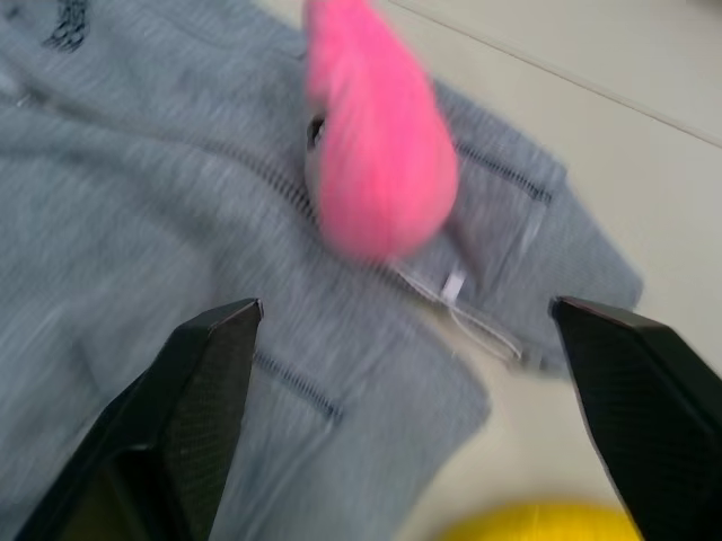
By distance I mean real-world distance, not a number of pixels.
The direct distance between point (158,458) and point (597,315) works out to 0.077 m.
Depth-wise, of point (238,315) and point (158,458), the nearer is point (158,458).
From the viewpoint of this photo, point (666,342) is 0.070 m away.
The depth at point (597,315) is 0.083 m.
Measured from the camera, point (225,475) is 0.077 m away.
